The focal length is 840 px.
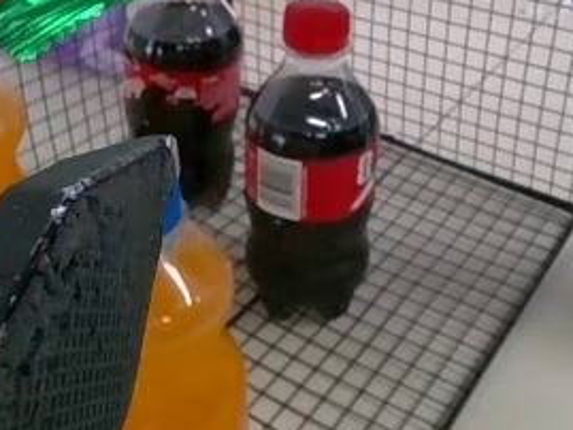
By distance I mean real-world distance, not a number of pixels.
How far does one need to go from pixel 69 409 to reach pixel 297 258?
11.88 inches

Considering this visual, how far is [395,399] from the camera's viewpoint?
37.2 cm

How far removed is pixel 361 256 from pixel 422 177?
12.0 centimetres

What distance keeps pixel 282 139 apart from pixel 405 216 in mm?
142

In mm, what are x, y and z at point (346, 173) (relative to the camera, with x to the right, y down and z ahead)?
(26, -18, 353)

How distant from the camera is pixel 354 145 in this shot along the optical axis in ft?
1.15

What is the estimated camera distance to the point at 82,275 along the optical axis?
0.08 metres

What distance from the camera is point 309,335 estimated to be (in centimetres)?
40.1

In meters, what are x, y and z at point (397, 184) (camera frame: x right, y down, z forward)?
(0.065, -0.018, 0.489)

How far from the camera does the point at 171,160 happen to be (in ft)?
0.33

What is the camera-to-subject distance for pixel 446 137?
52.6 cm

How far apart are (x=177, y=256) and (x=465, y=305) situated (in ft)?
0.68

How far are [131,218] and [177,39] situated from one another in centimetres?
32.0

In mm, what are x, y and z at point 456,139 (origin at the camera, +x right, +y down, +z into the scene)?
(109, -48, 524)

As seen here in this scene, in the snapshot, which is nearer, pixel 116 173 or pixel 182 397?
pixel 116 173

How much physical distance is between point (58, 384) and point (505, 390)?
0.33 metres

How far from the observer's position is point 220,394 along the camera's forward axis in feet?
0.90

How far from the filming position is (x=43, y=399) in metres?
0.07

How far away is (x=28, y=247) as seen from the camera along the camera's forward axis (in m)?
0.07
